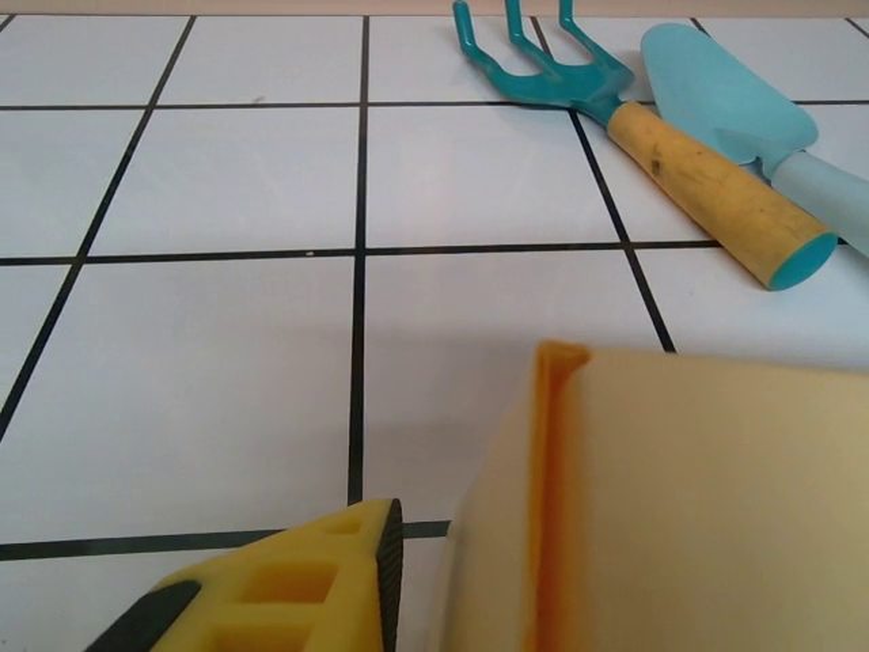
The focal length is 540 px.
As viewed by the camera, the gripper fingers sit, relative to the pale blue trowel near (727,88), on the left.
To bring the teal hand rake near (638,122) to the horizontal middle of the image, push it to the left.
